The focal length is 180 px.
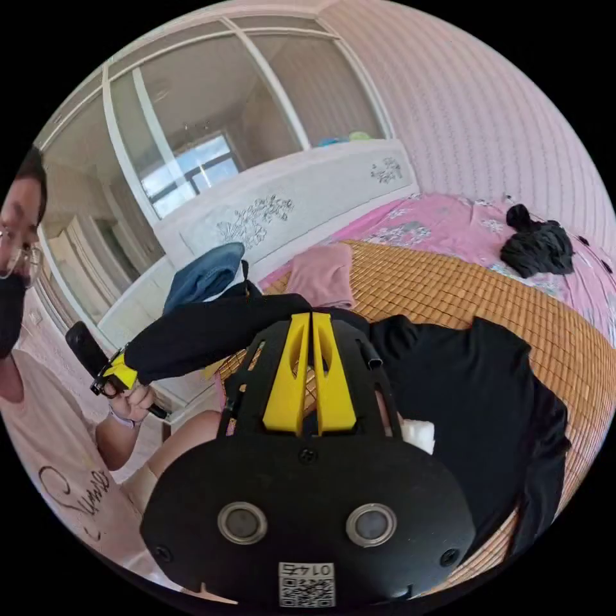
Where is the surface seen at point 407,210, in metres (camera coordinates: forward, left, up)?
(0.982, -0.662, 0.687)

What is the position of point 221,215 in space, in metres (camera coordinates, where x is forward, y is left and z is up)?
(0.718, 0.411, 0.463)

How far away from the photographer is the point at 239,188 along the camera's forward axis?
713 mm

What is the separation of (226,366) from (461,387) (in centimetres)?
59.1

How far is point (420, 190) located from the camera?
1.188m

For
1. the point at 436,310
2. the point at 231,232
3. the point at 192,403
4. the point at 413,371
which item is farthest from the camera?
the point at 192,403

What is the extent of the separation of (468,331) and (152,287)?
1.333 metres

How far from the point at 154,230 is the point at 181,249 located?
0.169 meters

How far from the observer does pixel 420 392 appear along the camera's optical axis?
0.249 m

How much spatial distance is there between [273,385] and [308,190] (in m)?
1.062

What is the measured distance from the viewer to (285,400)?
0.065 metres

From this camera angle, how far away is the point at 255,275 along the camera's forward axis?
87.6cm

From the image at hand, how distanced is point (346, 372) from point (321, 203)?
3.498 feet

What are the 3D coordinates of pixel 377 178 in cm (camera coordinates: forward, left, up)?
(101.8, -49.8, 97.1)

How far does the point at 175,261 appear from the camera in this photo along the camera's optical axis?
27.00 inches

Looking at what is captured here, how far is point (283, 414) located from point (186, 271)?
560 millimetres

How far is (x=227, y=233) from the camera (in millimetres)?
758

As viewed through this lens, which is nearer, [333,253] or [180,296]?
[180,296]

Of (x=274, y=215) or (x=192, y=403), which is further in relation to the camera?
(x=192, y=403)

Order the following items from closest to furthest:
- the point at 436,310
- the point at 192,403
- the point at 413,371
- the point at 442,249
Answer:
the point at 413,371
the point at 436,310
the point at 442,249
the point at 192,403

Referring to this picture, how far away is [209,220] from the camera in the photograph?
0.702 metres

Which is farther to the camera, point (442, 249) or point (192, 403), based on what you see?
point (192, 403)

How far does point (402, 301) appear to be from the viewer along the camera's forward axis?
1.432 feet
